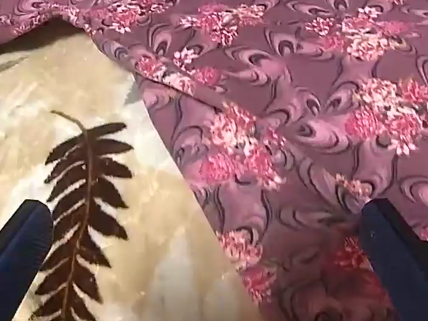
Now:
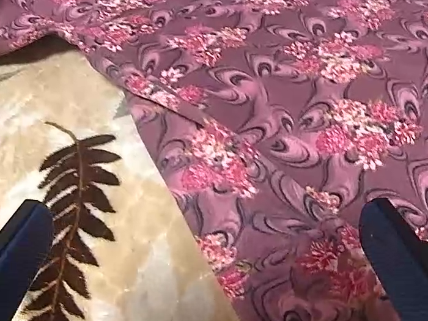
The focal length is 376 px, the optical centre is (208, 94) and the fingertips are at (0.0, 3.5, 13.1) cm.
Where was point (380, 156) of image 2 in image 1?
[413, 139]
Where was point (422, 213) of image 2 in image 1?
out of view
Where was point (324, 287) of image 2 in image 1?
[357, 285]
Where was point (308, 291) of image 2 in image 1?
[340, 290]
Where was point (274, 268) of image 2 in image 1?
[303, 266]
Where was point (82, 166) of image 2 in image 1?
[91, 157]
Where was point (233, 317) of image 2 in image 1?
out of view
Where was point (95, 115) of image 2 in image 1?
[104, 103]
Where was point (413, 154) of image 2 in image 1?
out of view
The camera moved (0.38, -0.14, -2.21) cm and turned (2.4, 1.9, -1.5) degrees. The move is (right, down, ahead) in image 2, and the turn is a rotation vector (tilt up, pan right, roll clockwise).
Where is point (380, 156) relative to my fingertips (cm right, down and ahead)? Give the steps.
In image 1: (413, 139)
Lens distortion: too large to triangulate
Depth ≈ 22.5 cm
Right of the camera ≈ 11.2 cm
Down from the camera ≈ 4.0 cm
Offset = (right, down, depth) − fingertips = (11.2, 4.0, 22.5) − (0.0, 3.5, 13.1) = (11.2, 0.5, 9.4) cm
Between the fingers? no
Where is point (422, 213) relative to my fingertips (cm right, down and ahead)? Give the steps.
In image 1: out of view, so can't triangulate
Depth ≈ 19.8 cm
Right of the camera ≈ 13.3 cm
Down from the camera ≈ 7.4 cm
Offset = (right, down, depth) − fingertips = (13.3, 7.4, 19.8) − (0.0, 3.5, 13.1) = (13.3, 3.9, 6.7) cm
Between the fingers? no
